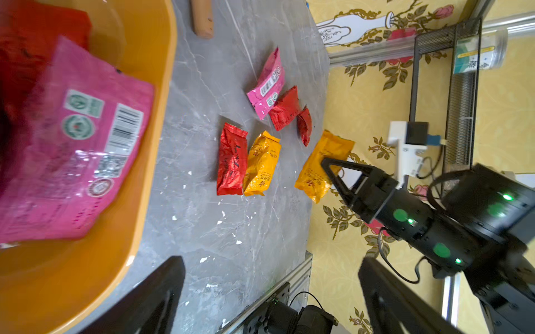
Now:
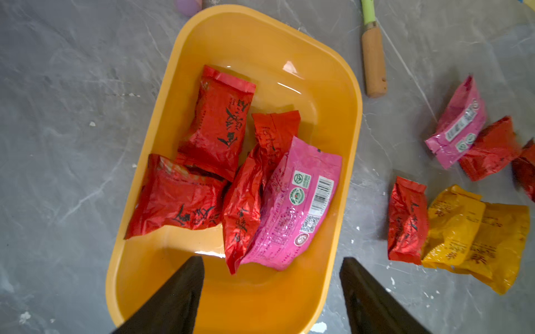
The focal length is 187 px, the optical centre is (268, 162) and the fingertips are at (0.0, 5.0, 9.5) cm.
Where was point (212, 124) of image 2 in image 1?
out of view
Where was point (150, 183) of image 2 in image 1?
out of view
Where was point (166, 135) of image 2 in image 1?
out of view
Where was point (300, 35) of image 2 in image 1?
out of view
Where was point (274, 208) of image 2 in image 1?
[33, 147]
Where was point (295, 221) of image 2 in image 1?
[82, 163]
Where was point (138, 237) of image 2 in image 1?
out of view
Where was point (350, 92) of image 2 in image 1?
[162, 7]
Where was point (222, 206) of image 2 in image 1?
out of view
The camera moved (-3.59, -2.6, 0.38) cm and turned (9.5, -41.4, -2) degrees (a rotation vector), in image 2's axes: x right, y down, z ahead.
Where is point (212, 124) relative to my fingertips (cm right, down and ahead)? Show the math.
In image 1: out of view, so can't triangulate
Depth ≈ 16.5 cm
Right of the camera ≈ -4.9 cm
Down from the camera ≈ -3.1 cm
Offset = (right, down, depth) - fingertips = (-4.9, -3.1, 16.5) - (0.0, 5.0, 9.5) = (-4.9, -8.1, 7.0) cm
Between the fingers? no
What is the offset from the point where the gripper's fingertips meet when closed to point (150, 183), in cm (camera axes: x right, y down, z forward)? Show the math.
In image 1: out of view, so can't triangulate
Depth ≈ 13.0 cm
Right of the camera = (x - centre x) × depth / focal length = (150 - 268) × 13.0 / 187 = -8.2 cm
Down from the camera = (y - centre y) × depth / focal length = (183 - 162) × 13.0 / 187 = 1.5 cm
Offset = (right, down, depth) - fingertips = (-8.2, 1.5, 13.0) - (0.0, 5.0, 9.5) = (-8.2, -3.5, 3.5) cm
Between the fingers? no
